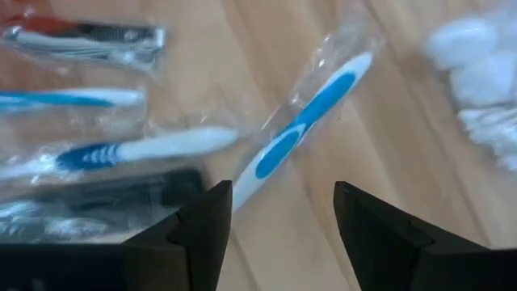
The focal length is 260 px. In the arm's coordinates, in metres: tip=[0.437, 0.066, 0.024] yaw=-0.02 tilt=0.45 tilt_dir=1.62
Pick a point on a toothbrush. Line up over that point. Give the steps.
Toothbrush: at (271, 156)
Where the gripper would land: (279, 186)
Offset right in the picture ≈ -0.004 m
Offset up in the picture ≈ 0.016 m
Picture right, in the arm's axes = (cos(yaw), sin(yaw)) = (cos(-0.02), sin(-0.02)) = (1.000, -0.020)
Picture up, in the arm's axes = (-sin(yaw), cos(yaw)) = (0.020, 1.000)
Move = offset right * picture right + offset up * picture up = -0.004 * (1.000, -0.020) + 0.016 * (0.020, 1.000) = (-0.004, 0.016) m
New position = tip + move = (0.437, 0.066) + (-0.004, 0.016) = (0.433, 0.082) m
Distance to move = sqrt((-0.004)^2 + 0.016^2) = 0.016 m
Lined up already (within 0.02 m)? 0.016 < 0.02, so yes
